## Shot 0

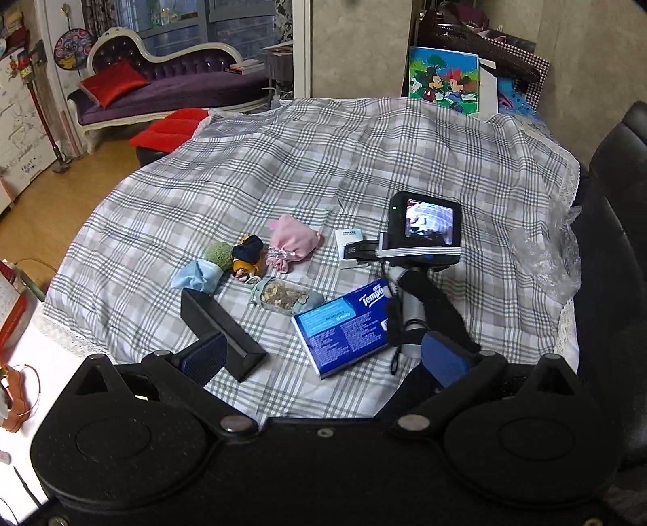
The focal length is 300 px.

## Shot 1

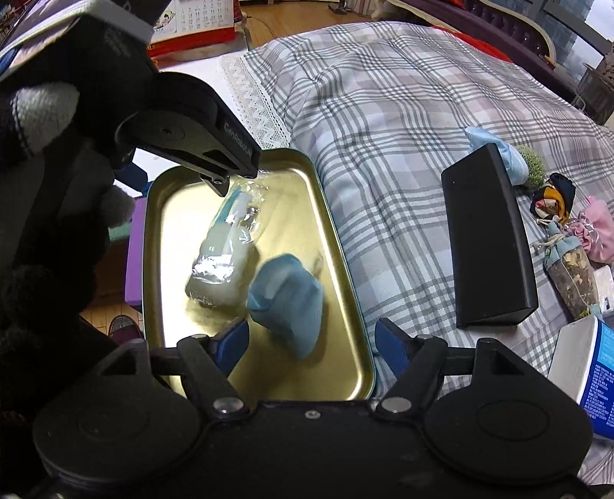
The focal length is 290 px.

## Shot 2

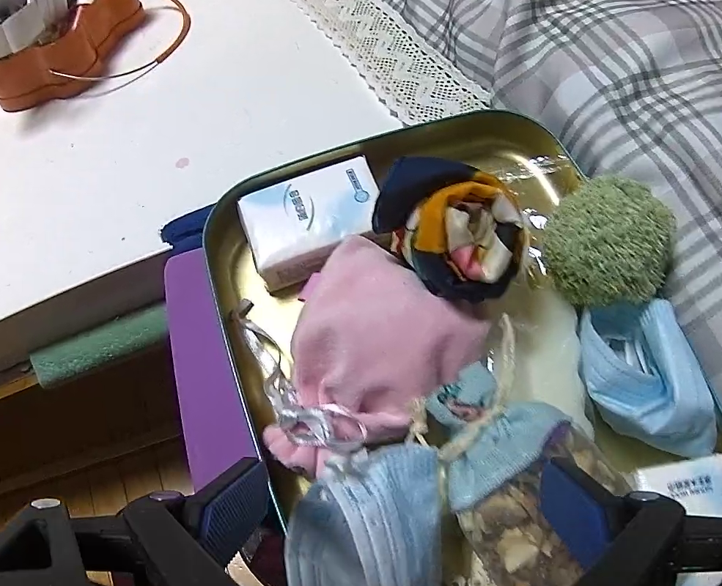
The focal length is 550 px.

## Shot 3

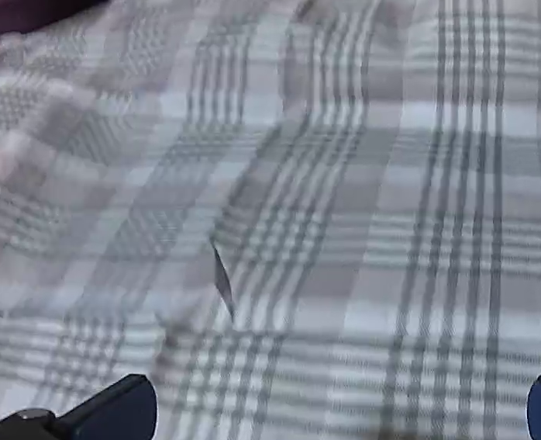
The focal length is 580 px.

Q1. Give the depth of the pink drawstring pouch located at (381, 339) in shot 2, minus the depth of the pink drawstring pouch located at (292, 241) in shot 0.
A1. -318 mm

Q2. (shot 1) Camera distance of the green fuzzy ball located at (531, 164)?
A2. Approximately 256 mm

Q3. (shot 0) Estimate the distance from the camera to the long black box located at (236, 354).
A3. Approximately 404 mm

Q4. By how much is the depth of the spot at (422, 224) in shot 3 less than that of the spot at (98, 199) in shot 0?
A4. 1066 mm

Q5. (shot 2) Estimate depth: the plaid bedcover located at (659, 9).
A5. Approximately 283 mm

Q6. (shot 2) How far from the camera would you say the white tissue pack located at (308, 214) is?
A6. Approximately 275 mm

